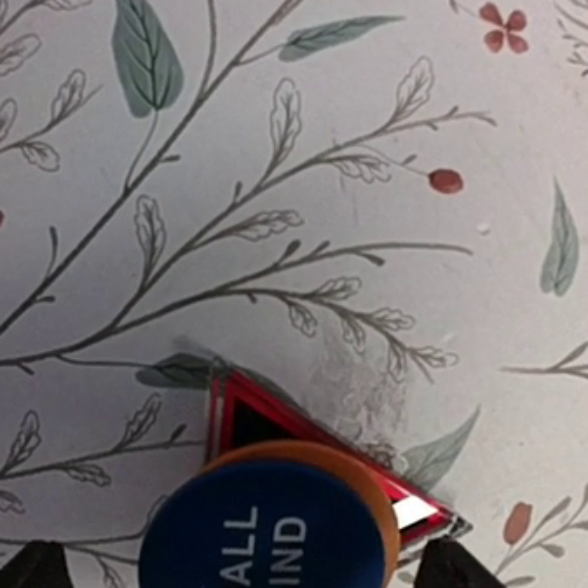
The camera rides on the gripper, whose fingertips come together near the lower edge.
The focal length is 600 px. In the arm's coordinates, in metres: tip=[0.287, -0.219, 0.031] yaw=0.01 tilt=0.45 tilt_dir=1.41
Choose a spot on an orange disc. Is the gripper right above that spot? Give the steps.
Orange disc: at (374, 494)
Where the gripper would land: (239, 549)
Gap right in the image ≈ 0.027 m
Gap up in the image ≈ 0.009 m
Image right, in the arm's axes = (cos(yaw), sin(yaw)) = (cos(0.01), sin(0.01)) = (1.000, 0.010)
Image up, in the arm's axes = (-sin(yaw), cos(yaw)) = (-0.010, 1.000)
Move = gap right · image right + gap up · image up = 0.027 · (1.000, 0.010) + 0.009 · (-0.010, 1.000) = (0.027, 0.009) m
Goal = tip + move = (0.287, -0.219) + (0.027, 0.009) = (0.314, -0.210) m
Distance to move = √(0.027² + 0.009²) = 0.028 m
Lined up (within 0.02 m)? 0.028 ≥ 0.02, so no
